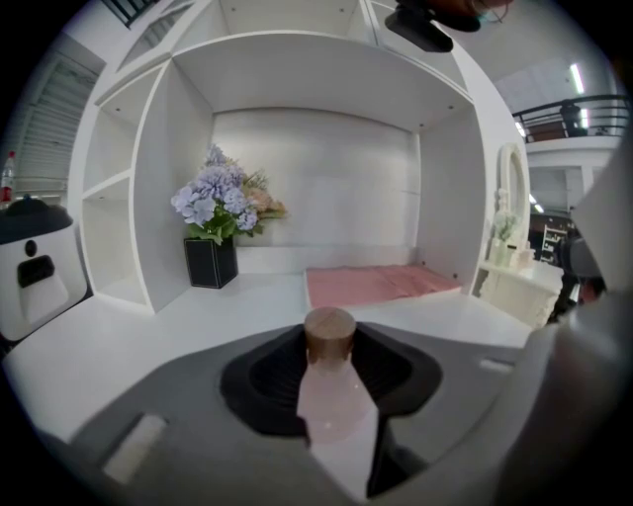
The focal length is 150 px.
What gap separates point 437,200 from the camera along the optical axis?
371 mm

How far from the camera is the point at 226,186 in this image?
0.678 ft

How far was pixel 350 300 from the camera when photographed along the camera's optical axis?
25.9 centimetres

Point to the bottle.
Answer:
[331, 400]

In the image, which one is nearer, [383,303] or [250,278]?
[383,303]

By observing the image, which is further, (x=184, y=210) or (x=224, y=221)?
(x=224, y=221)

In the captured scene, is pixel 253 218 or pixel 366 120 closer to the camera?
pixel 253 218

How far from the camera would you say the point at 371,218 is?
44.3cm

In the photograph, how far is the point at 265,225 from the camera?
399 millimetres

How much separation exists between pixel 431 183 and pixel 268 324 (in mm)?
574

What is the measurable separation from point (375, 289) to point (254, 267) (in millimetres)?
317

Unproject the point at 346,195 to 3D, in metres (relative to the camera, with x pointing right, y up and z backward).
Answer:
(0.078, 0.165, -0.417)

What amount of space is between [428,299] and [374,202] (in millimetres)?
312

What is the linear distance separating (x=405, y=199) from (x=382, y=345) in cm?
51.1

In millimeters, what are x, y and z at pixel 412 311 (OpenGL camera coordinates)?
(166, -108, -232)

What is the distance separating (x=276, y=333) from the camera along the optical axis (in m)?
0.081

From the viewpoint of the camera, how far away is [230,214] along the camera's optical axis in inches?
9.13

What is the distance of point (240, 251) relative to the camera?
1.253 feet

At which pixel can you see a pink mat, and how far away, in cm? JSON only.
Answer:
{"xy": [377, 282], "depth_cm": 33.6}
